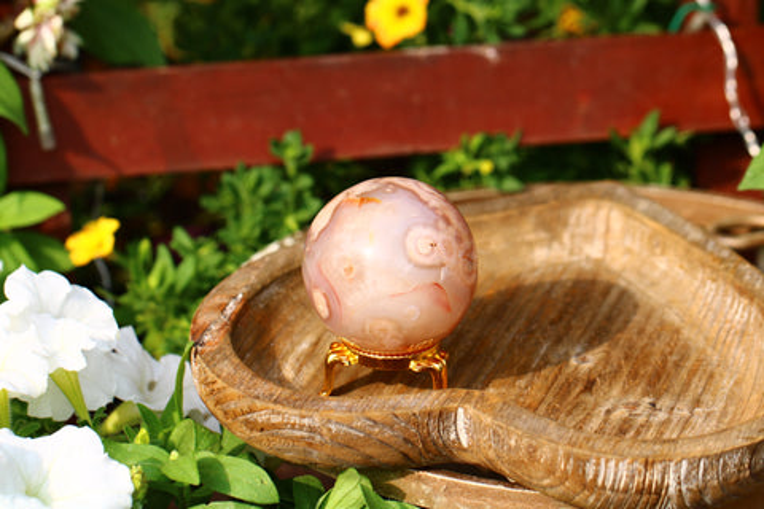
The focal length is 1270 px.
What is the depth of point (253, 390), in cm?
44.0
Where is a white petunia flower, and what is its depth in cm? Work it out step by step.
Location: (155, 379)
Edge pixels: (115, 350), (218, 427)
Span in pixels = √((218 - 115)² + (427 - 350)²) = 129 px
Physical span ≈ 5.2 cm
Depth = focal length · physical span / span in pixels = 1270 · 5.2 / 129 = 51.2 cm
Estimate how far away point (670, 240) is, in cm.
55.1
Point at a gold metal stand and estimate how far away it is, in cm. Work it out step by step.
Location: (385, 363)
Edge pixels: (325, 361), (444, 365)
Span in pixels = √((444 - 325)² + (365 - 361)²) = 119 px
Physical span ≈ 4.4 cm
Depth = focal length · physical span / span in pixels = 1270 · 4.4 / 119 = 47.0 cm
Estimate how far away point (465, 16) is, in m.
0.74
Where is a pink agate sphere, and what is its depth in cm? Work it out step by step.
Location: (390, 266)
Edge pixels: (370, 180), (411, 353)
Span in pixels = √((411 - 370)² + (353 - 180)²) = 178 px
Physical span ≈ 6.3 cm
Depth = focal length · physical span / span in pixels = 1270 · 6.3 / 178 = 44.9 cm
